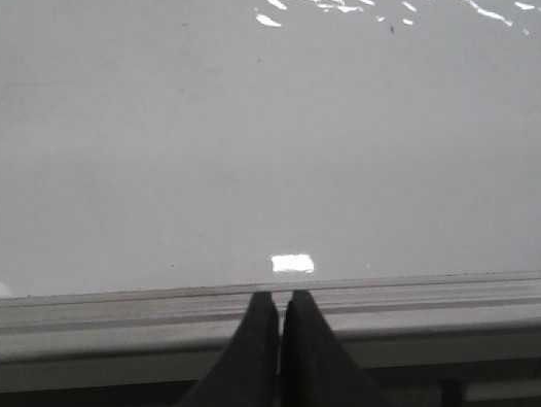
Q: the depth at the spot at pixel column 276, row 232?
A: Somewhere near 186 millimetres.
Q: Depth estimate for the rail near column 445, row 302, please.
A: Approximately 182 millimetres.
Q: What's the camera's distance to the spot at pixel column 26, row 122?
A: Somewhere near 182 millimetres.
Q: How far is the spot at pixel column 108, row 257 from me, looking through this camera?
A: Depth: 180 millimetres.
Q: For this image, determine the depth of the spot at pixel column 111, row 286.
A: The spot at pixel column 111, row 286 sits about 178 millimetres away.
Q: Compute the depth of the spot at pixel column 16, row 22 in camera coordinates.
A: The camera is 183 millimetres from the spot at pixel column 16, row 22.
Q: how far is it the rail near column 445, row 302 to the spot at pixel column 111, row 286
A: About 118 millimetres.
